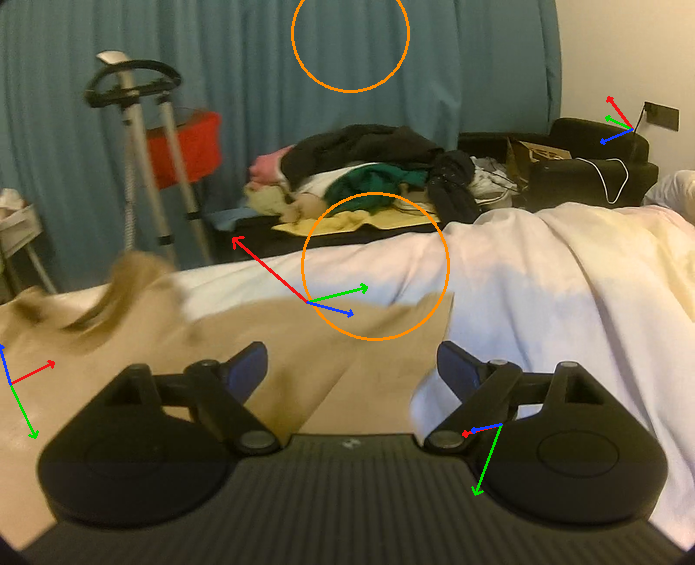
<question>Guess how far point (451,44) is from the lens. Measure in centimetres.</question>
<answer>103.3 centimetres</answer>
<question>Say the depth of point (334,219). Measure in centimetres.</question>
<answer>87.4 centimetres</answer>
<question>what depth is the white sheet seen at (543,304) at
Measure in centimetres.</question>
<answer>23.6 centimetres</answer>
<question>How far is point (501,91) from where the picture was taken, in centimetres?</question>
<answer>117.8 centimetres</answer>
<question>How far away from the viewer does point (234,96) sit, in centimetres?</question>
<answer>106.1 centimetres</answer>
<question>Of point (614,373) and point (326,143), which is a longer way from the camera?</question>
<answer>Point (326,143)</answer>
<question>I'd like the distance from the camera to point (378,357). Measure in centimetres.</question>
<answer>19.1 centimetres</answer>
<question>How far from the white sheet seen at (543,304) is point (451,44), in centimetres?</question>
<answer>125.8 centimetres</answer>
